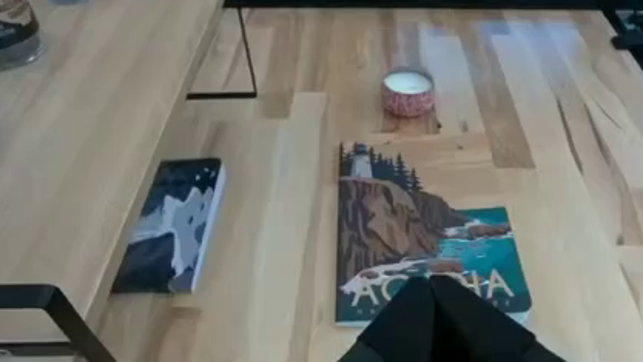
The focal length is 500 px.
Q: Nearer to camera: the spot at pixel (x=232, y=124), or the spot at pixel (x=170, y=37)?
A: spot at pixel (x=170, y=37)
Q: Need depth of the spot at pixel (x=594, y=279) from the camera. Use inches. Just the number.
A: 15.4
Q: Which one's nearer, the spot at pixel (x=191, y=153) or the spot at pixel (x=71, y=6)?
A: spot at pixel (x=71, y=6)
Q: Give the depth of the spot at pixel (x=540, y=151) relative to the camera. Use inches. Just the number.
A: 20.2
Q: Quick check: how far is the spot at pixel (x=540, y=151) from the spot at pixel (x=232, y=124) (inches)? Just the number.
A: 13.3
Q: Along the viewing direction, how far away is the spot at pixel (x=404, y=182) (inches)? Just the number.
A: 18.8
